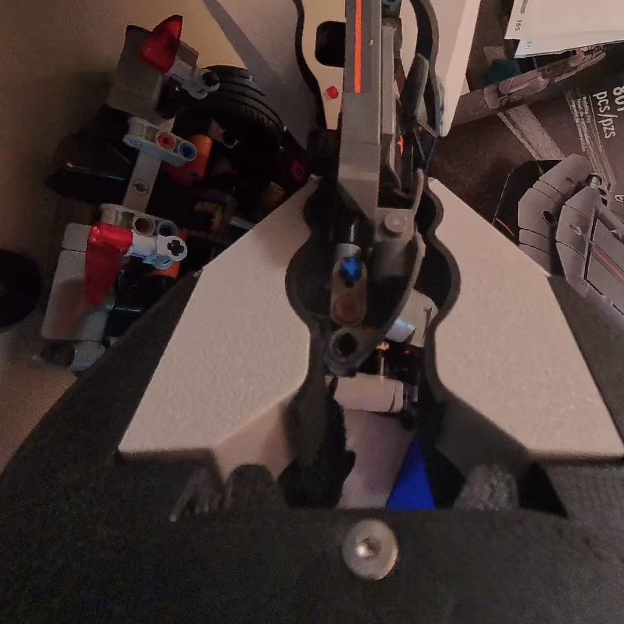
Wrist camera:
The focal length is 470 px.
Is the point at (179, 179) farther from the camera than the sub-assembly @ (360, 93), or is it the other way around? The point at (179, 179), it's more distant.
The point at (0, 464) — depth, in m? About 0.161 m.
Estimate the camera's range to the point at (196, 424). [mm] 73 mm from the camera.
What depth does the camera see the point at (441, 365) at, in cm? About 7.6 cm from the camera.
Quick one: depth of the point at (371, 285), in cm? It's 9.6 cm away.
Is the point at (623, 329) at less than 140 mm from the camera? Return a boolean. false
